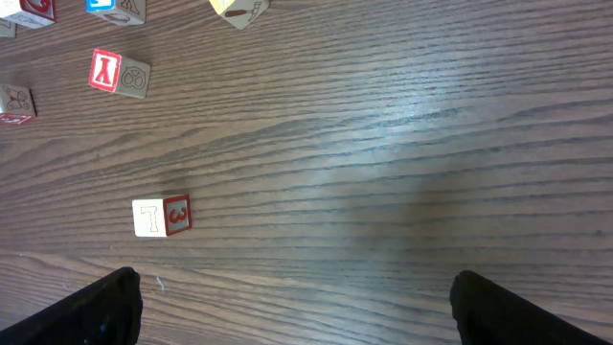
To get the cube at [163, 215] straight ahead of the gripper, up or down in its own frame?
Down.
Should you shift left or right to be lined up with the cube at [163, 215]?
Left.
